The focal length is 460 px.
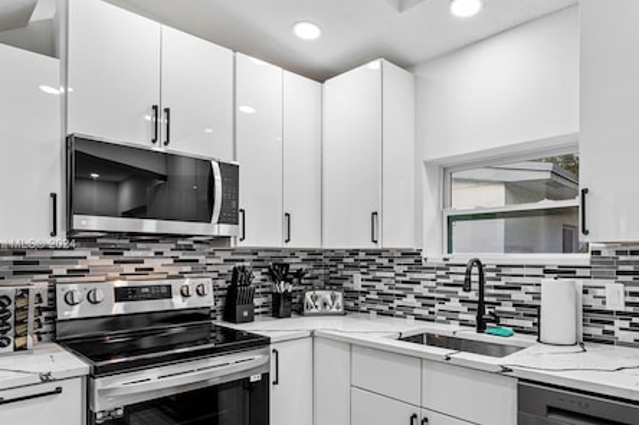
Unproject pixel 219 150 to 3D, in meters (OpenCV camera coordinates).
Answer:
(-0.51, -0.32, 2.47)

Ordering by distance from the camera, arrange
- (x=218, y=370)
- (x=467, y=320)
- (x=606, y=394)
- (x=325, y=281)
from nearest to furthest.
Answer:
(x=606, y=394)
(x=218, y=370)
(x=467, y=320)
(x=325, y=281)

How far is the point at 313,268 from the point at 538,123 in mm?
1762

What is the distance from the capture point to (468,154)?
251cm

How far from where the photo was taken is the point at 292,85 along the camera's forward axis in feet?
9.24

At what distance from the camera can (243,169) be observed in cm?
257

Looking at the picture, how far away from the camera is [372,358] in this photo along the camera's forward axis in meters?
2.12

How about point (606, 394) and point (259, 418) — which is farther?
point (259, 418)

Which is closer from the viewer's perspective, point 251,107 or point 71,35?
point 71,35

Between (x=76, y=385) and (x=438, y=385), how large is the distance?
137cm

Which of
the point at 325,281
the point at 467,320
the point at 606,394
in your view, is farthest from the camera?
the point at 325,281

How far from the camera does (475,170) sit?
2.65 meters

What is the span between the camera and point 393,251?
9.40 feet

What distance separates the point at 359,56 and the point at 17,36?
5.55ft

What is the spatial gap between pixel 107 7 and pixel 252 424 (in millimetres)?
1949

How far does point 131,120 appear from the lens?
2.18m

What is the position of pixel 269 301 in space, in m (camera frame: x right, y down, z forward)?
(-0.32, 0.59, 3.00)

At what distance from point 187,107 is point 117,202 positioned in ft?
1.99

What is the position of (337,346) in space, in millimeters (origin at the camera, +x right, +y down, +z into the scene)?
(94, 682, 2298)

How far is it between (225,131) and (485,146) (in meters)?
1.37

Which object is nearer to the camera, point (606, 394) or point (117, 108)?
point (606, 394)

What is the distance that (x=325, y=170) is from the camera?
290cm

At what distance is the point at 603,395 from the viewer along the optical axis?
4.49 feet
